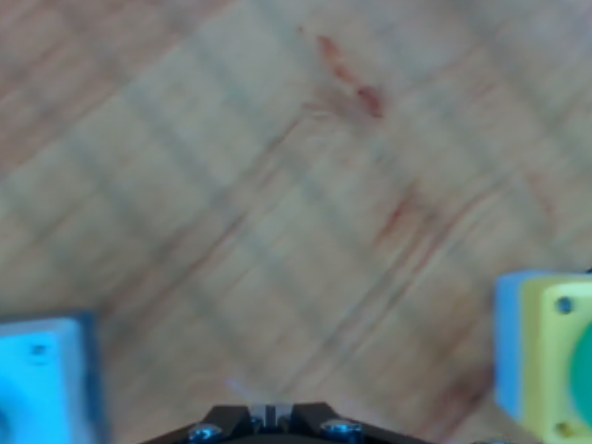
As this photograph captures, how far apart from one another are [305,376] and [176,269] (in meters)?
0.086

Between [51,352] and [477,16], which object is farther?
[477,16]

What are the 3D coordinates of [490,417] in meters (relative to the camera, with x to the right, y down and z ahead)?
(0.101, 0.101, 0.402)

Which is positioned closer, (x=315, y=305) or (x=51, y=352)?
(x=51, y=352)

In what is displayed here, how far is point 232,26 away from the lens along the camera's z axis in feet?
1.274

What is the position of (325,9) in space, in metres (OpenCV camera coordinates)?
(0.015, -0.108, 0.391)

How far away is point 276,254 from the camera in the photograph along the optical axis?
0.392 meters

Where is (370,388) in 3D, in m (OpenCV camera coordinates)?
(0.038, 0.086, 0.397)

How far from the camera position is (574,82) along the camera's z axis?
0.401m

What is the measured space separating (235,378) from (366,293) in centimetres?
8.0

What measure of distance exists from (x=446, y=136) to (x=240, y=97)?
10.8 centimetres

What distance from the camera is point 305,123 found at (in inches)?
15.43

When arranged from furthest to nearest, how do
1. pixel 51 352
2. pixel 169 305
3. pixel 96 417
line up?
pixel 169 305 > pixel 96 417 > pixel 51 352

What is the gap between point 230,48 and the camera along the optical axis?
0.388 meters

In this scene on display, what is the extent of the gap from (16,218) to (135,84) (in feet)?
0.296

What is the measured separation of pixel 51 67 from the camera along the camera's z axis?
1.254 feet

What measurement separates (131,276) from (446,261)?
0.162m

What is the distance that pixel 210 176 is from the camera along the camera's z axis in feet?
1.277

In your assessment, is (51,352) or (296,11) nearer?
(51,352)

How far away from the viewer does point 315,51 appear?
39.1cm

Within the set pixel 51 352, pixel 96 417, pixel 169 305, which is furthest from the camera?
pixel 169 305

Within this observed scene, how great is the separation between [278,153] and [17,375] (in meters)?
0.165

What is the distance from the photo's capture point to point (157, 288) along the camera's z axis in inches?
15.29
